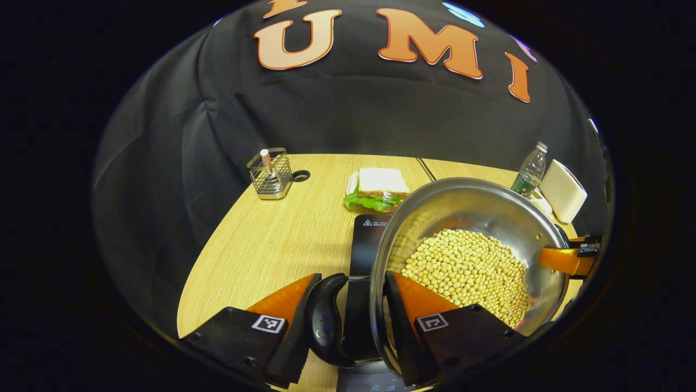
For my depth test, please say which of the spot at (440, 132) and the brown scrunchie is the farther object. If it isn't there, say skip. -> skip
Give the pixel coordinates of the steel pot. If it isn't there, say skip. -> (467, 212)
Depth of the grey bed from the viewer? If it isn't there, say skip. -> skip
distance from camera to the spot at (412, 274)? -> 159 mm
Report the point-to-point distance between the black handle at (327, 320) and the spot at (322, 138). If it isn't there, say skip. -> 629 mm
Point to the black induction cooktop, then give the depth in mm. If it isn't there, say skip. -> (365, 239), 258 mm
